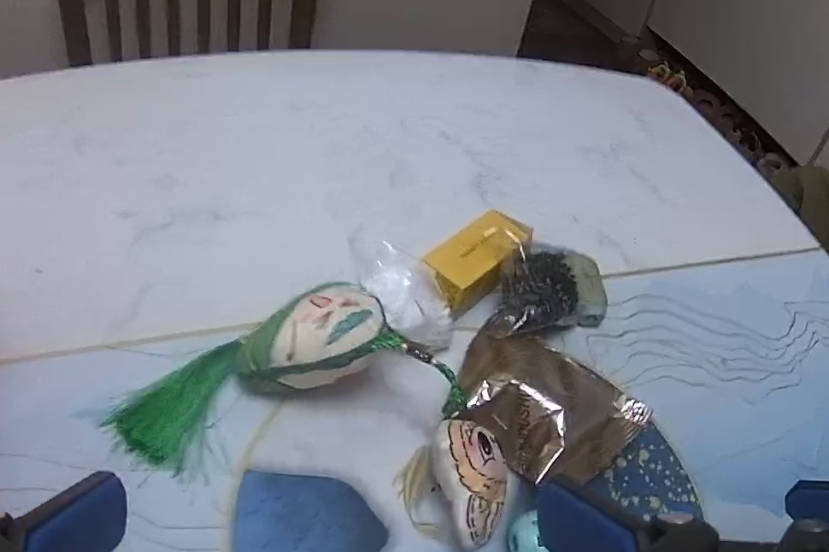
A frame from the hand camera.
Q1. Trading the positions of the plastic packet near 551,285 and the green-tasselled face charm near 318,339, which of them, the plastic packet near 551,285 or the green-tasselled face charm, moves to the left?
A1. The plastic packet.

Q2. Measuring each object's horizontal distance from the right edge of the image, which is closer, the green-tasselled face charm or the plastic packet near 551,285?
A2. The plastic packet.

